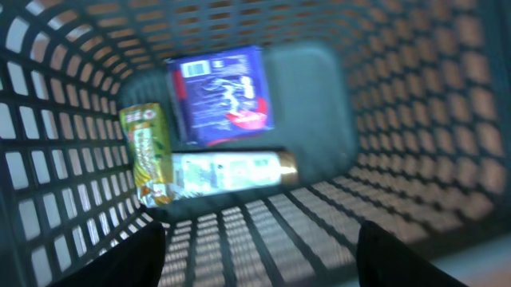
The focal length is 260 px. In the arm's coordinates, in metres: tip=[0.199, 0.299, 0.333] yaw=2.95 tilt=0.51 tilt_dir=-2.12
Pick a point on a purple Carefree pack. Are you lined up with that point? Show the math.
Purple Carefree pack: pixel (222, 106)
Where the gripper would land: (216, 171)
Gap right in the picture ≈ 0.005 m
Gap up in the picture ≈ 0.090 m
Picture right, in the arm's axes = (cos(yaw), sin(yaw)) = (cos(2.95), sin(2.95)) = (-0.982, 0.190)
Picture up, in the arm's axes = (-sin(yaw), cos(yaw)) = (-0.190, -0.982)
Move = gap right * picture right + gap up * picture up = 0.005 * (-0.982, 0.190) + 0.090 * (-0.190, -0.982) = (-0.022, -0.087) m
Goal = tip + move = (0.199, 0.299) + (-0.022, -0.087) = (0.177, 0.212) m
Length of the move = sqrt((-0.022)^2 + (-0.087)^2) = 0.090 m
Lined up (within 0.02 m)? 0.090 >= 0.02, so no
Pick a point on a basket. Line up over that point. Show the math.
Basket: pixel (387, 74)
Where the gripper would land: (216, 171)
Gap right in the picture ≈ 0.219 m
Gap up in the picture ≈ 0.135 m
Picture right, in the arm's axes = (cos(yaw), sin(yaw)) = (cos(2.95), sin(2.95)) = (-0.982, 0.190)
Picture up, in the arm's axes = (-sin(yaw), cos(yaw)) = (-0.190, -0.982)
Move = gap right * picture right + gap up * picture up = 0.219 * (-0.982, 0.190) + 0.135 * (-0.190, -0.982) = (-0.241, -0.091) m
Goal = tip + move = (0.199, 0.299) + (-0.241, -0.091) = (-0.042, 0.208) m
Length of the move = sqrt((-0.241)^2 + (-0.091)^2) = 0.258 m
Lined up before moving (within 0.02 m)? 0.258 >= 0.02, so no
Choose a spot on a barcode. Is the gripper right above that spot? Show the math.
Barcode: pixel (194, 68)
Where the gripper would land: (216, 171)
Gap right in the picture ≈ -0.033 m
Gap up in the picture ≈ 0.139 m
Picture right, in the arm's axes = (cos(yaw), sin(yaw)) = (cos(2.95), sin(2.95)) = (-0.982, 0.190)
Picture up, in the arm's axes = (-sin(yaw), cos(yaw)) = (-0.190, -0.982)
Move = gap right * picture right + gap up * picture up = -0.033 * (-0.982, 0.190) + 0.139 * (-0.190, -0.982) = (0.006, -0.143) m
Goal = tip + move = (0.199, 0.299) + (0.006, -0.143) = (0.205, 0.156) m
Length of the move = sqrt(0.006^2 + (-0.143)^2) = 0.143 m
Lined up (within 0.02 m)? 0.143 >= 0.02, so no
